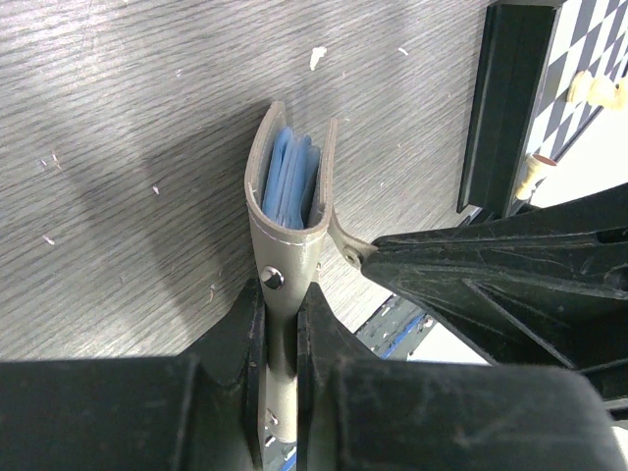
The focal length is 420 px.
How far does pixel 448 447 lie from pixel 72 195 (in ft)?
0.381

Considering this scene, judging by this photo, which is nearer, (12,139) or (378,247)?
(12,139)

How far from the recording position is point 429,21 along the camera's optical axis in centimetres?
21.9

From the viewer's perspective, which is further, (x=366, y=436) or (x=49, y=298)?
(x=49, y=298)

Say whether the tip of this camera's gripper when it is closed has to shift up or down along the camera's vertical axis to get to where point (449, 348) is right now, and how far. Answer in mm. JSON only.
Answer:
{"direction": "down", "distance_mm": 119}

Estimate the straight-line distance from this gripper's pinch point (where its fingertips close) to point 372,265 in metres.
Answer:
0.037

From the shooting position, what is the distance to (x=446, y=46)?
243 mm

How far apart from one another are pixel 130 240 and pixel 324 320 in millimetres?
71

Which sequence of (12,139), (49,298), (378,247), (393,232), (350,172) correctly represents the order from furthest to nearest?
(393,232) → (350,172) → (378,247) → (49,298) → (12,139)

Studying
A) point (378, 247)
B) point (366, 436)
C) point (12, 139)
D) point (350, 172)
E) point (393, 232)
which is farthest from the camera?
point (393, 232)

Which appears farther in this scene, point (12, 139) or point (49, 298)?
point (49, 298)

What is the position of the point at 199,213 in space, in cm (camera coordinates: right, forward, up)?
(-4.2, 15.2, 0.8)

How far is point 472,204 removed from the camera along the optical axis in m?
0.353

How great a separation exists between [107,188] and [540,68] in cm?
25.8

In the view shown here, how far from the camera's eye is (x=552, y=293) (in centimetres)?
14.5

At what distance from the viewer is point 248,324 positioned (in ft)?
0.324

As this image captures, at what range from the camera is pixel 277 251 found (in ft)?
0.336

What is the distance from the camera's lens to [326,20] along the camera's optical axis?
0.164 metres

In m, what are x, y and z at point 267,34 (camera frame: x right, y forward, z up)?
(-0.016, 0.145, 0.069)

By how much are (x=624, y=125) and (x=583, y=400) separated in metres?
0.713

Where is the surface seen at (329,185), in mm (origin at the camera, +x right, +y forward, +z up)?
(4, 118, 14)

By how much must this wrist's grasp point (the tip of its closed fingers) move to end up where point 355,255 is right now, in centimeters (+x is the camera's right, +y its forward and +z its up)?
(2.9, 1.7, 1.1)

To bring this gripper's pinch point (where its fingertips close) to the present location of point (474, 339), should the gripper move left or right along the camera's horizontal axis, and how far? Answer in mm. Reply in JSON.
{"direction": "right", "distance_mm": 75}

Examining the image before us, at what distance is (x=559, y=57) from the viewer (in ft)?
0.933

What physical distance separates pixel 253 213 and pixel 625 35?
0.477 m

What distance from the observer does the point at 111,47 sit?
0.352ft

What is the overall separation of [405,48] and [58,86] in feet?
0.542
